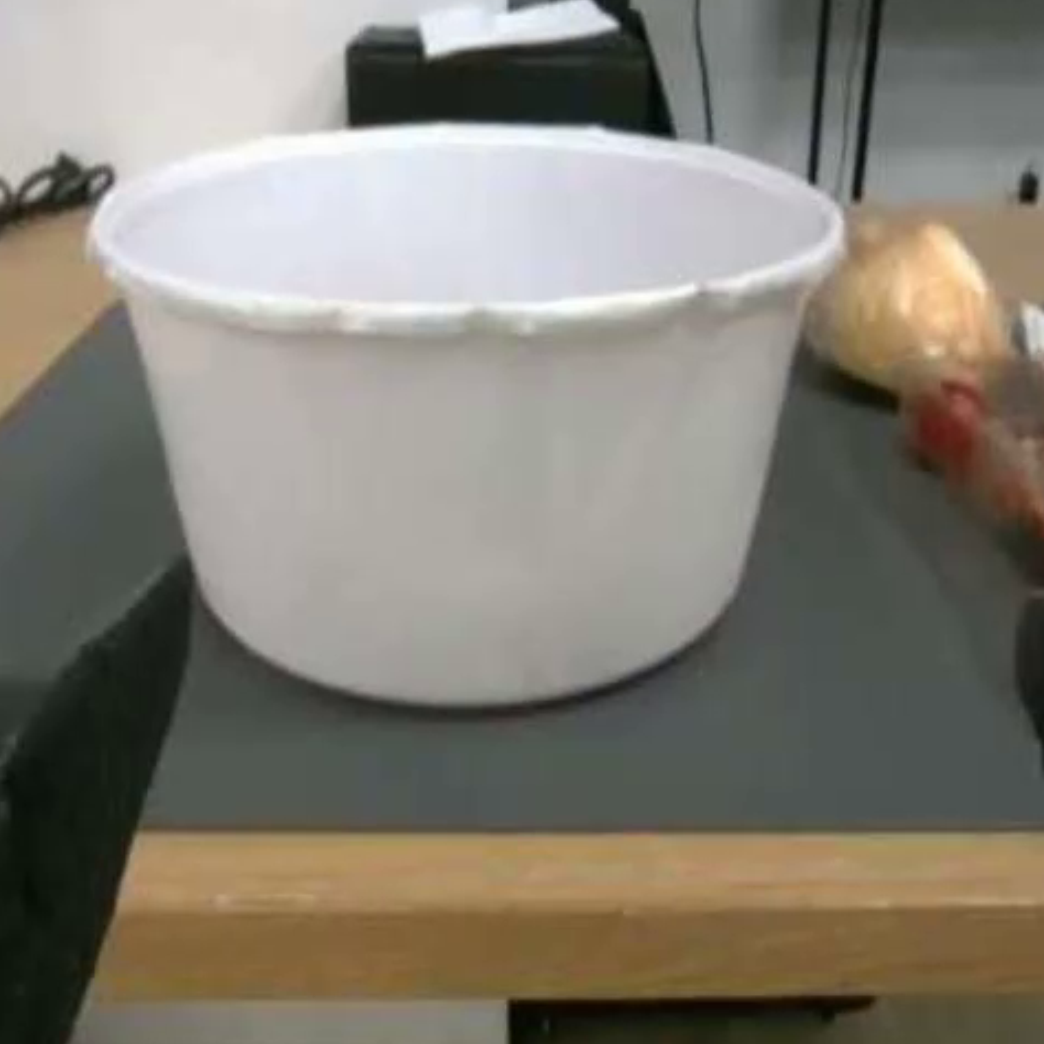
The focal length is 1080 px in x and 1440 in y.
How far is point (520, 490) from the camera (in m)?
0.28
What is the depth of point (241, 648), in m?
0.34
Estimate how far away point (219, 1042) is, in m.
1.24
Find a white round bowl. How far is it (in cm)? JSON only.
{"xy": [470, 364], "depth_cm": 25.9}
